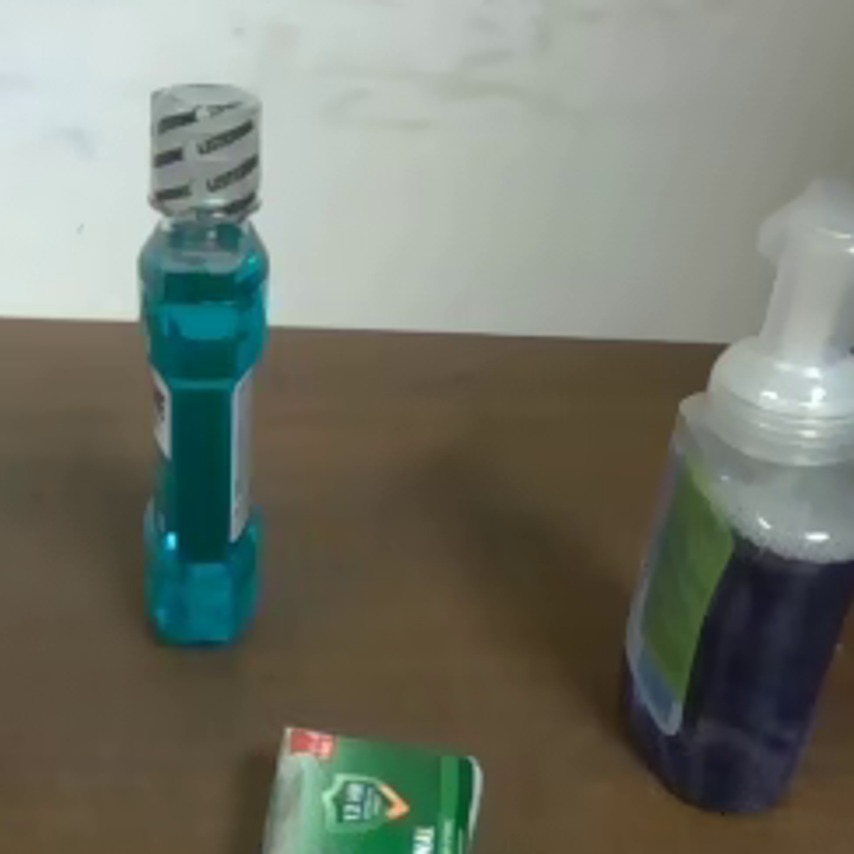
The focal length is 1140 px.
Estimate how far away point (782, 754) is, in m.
0.33
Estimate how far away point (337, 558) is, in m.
0.44
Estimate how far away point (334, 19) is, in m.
0.55
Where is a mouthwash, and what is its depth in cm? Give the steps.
Position in the image: (194, 407)
Edges: (203, 85), (203, 642)
Size in the image = 642 − 85 = 557 px
Real size ≈ 17.8 cm
Distance = focal length × real size / size in the image = 1140 × 17.8 / 557 = 36.4 cm
